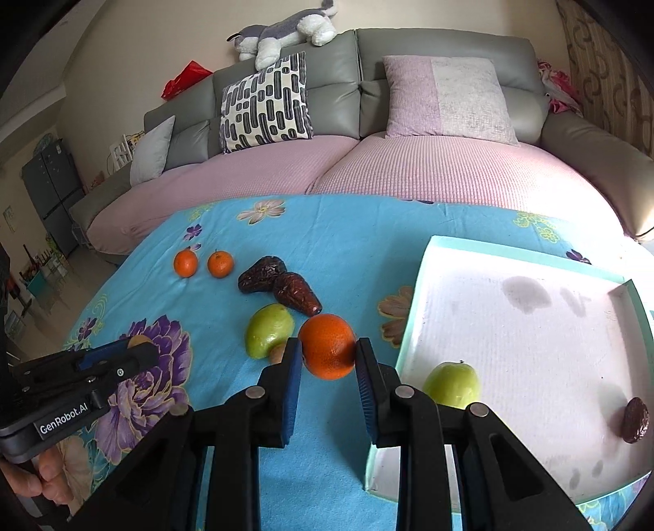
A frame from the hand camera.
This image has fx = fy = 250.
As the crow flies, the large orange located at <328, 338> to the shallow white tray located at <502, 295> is 19 cm.
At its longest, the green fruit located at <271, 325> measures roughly 5 cm.
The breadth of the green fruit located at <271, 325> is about 3 cm.
